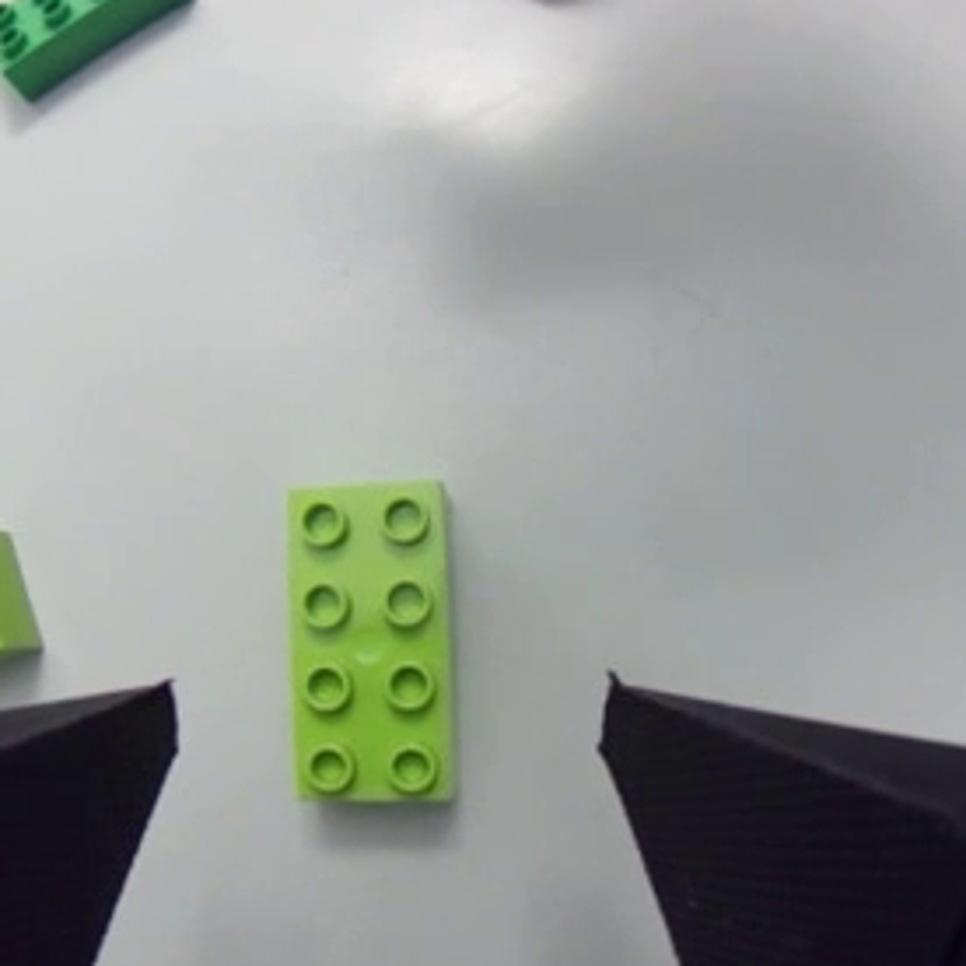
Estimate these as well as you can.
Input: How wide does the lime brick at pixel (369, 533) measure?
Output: roughly 1.2 inches
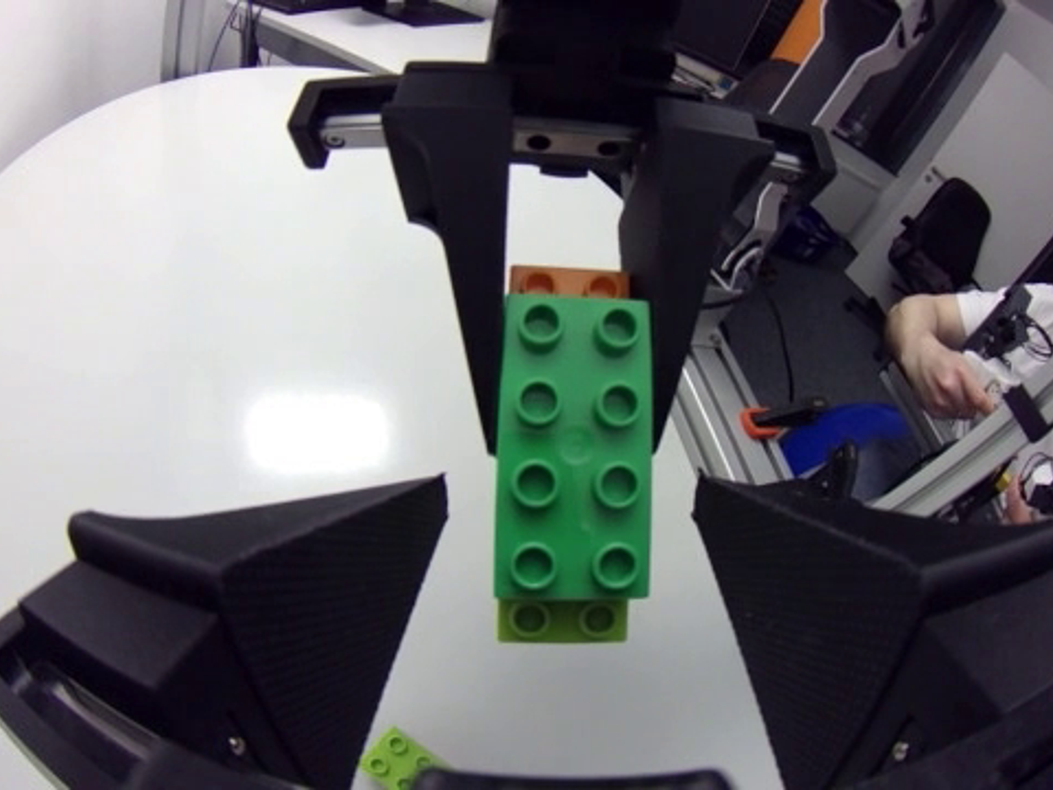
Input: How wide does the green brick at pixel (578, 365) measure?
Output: roughly 1.2 inches
